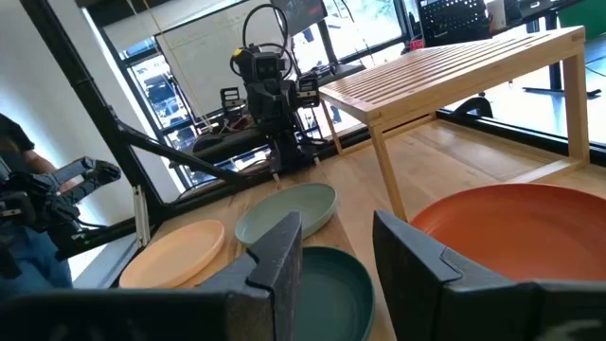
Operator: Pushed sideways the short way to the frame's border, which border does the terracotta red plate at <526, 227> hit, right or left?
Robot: Right
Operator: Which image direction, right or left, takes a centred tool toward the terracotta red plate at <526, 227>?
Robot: Right
